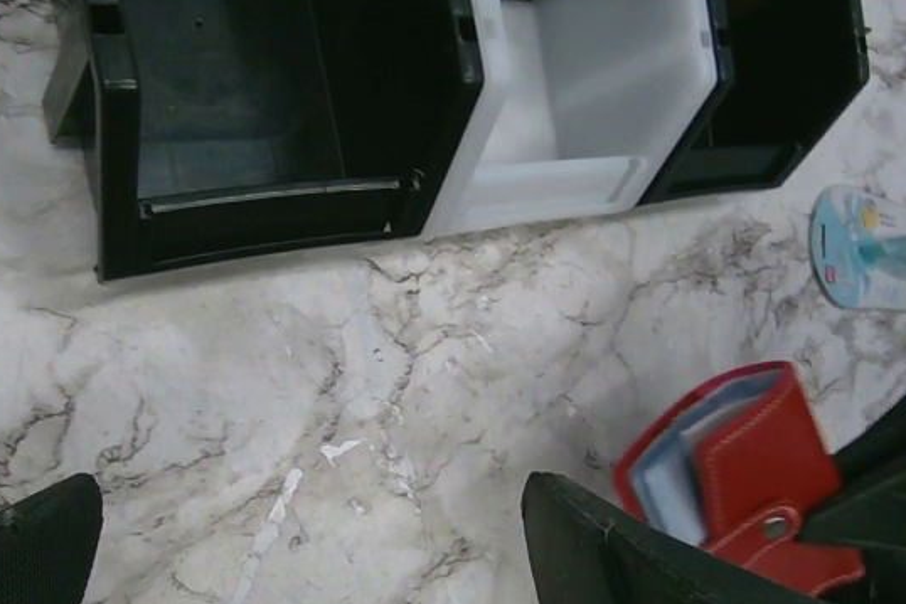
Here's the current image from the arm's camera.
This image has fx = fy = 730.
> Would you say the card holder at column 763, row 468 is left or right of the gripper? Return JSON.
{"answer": "right"}
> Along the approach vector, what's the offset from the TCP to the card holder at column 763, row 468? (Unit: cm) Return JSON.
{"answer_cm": 6.6}
